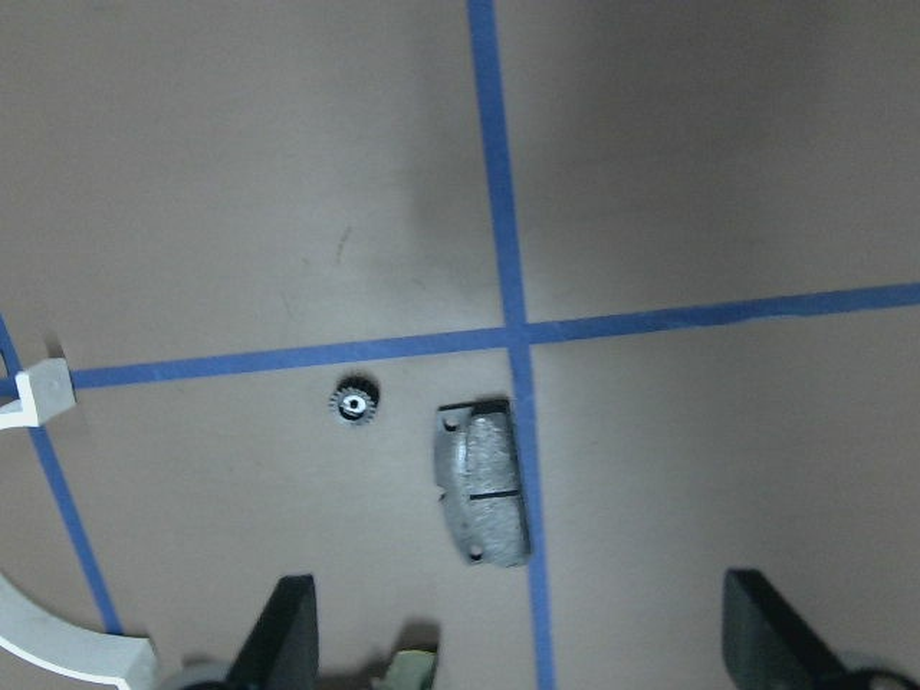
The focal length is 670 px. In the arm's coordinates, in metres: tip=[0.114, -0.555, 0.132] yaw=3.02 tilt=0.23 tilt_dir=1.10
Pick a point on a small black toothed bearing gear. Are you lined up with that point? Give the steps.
Small black toothed bearing gear: pixel (352, 401)
Going straight down, the gripper lands at: (518, 367)
Gap right in the image: about -0.077 m
Gap up in the image: about -0.015 m
Image right, in the arm's axes = (cos(yaw), sin(yaw)) = (cos(3.02), sin(3.02)) = (-0.993, 0.121)
Image up, in the arm's axes = (-sin(yaw), cos(yaw)) = (-0.121, -0.993)
Move = gap right * image right + gap up * image up = -0.077 * (-0.993, 0.121) + (-0.015) * (-0.121, -0.993) = (0.078, 0.006) m
Target = tip + move = (0.114, -0.555) + (0.078, 0.006) = (0.192, -0.549) m
Distance to move = sqrt(0.078^2 + 0.006^2) = 0.078 m
Lined up (within 0.02 m)? 0.078 >= 0.02, so no
